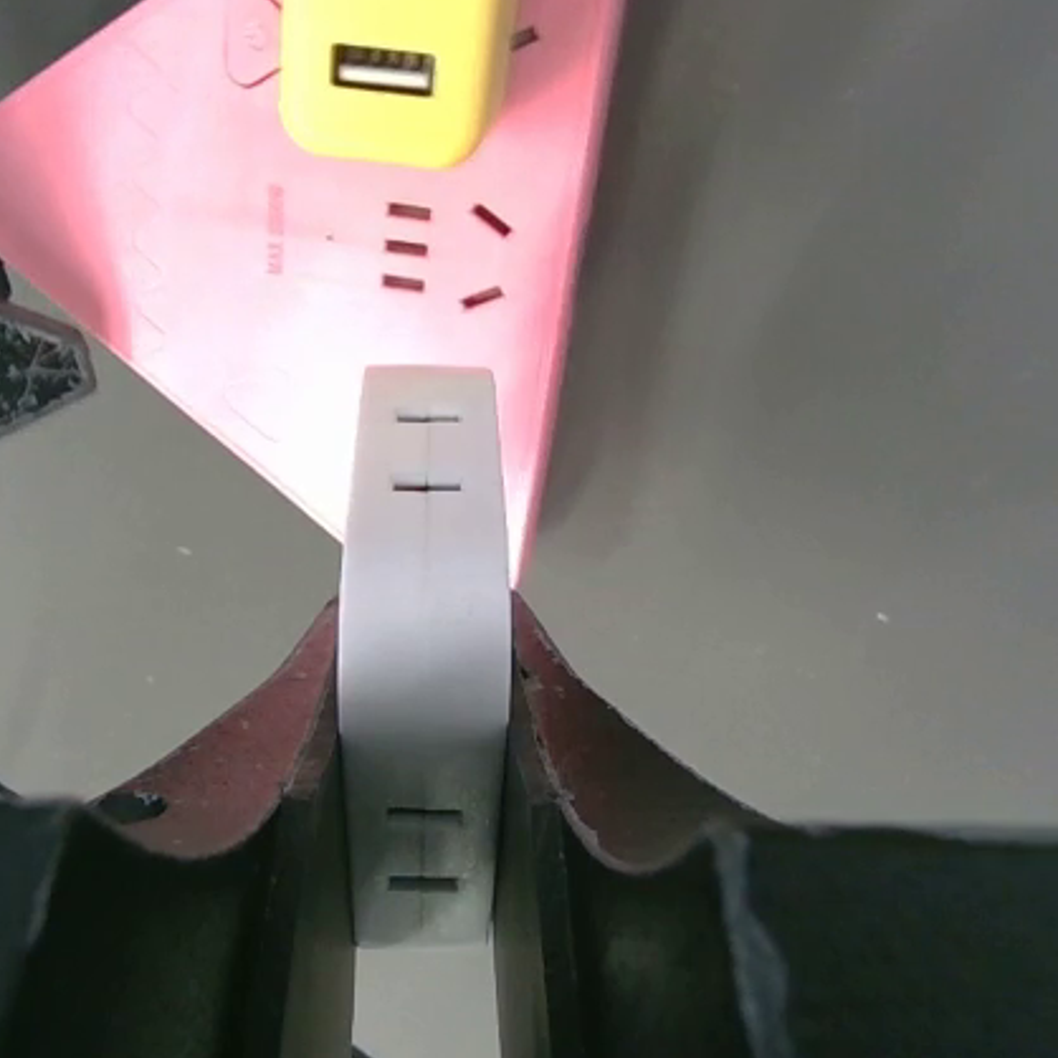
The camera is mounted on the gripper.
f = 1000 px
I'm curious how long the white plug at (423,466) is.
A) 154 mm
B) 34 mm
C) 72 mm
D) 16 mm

C

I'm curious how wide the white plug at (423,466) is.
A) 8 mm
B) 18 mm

B

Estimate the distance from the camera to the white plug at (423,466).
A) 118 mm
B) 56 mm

A

